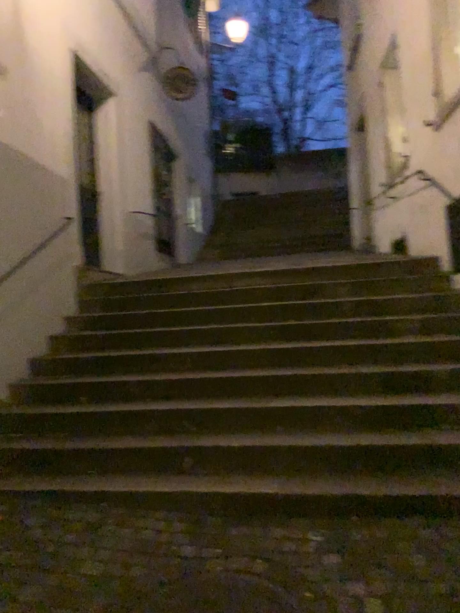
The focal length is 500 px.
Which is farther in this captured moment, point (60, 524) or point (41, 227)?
point (41, 227)

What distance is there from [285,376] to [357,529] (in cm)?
138

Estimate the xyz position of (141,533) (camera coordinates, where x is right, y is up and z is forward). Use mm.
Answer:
(-429, -1147, 2471)

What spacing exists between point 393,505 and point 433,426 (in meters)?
0.65

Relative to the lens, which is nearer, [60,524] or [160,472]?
[60,524]

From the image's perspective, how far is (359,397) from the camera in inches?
130

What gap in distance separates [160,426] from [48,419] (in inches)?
34.3

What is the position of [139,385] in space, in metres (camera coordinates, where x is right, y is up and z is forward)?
(-0.67, -0.64, 3.79)

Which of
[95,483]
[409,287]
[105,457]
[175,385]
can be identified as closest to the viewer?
[95,483]

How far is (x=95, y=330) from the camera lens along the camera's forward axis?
460cm

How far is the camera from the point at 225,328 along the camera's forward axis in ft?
14.6

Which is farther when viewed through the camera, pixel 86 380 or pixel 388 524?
pixel 86 380

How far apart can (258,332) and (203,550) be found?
2194 mm

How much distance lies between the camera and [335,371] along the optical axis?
11.9 feet

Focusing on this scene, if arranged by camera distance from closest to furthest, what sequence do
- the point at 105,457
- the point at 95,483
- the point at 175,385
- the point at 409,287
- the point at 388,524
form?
the point at 388,524 < the point at 95,483 < the point at 105,457 < the point at 175,385 < the point at 409,287

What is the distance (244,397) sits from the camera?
11.5 ft

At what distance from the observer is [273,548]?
7.60 feet

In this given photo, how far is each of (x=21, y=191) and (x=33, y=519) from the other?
2.65 m

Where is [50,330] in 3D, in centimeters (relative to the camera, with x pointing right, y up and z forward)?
(-157, -27, 443)

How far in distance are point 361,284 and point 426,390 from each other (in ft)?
5.02

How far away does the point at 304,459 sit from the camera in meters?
2.93

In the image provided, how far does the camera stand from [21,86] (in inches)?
165

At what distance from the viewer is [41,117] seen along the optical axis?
14.7 feet
